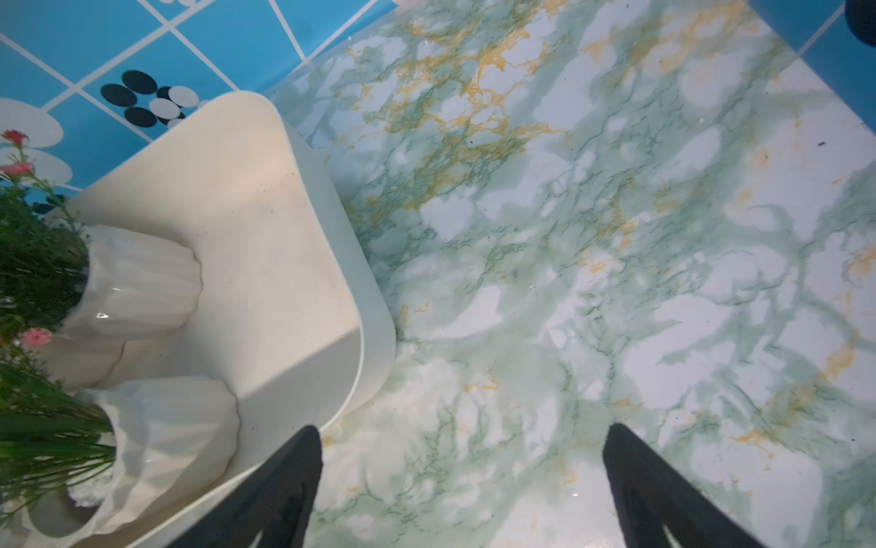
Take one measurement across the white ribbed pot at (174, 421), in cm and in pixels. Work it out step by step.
Actual size ≈ 8.4 cm
Edge pixels: (102, 390), (146, 515)
Apparent size = sqrt((146 - 102)^2 + (515 - 390)^2) = 133 px
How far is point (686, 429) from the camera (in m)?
0.21
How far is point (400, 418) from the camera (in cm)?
24.6
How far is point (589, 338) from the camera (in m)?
0.24
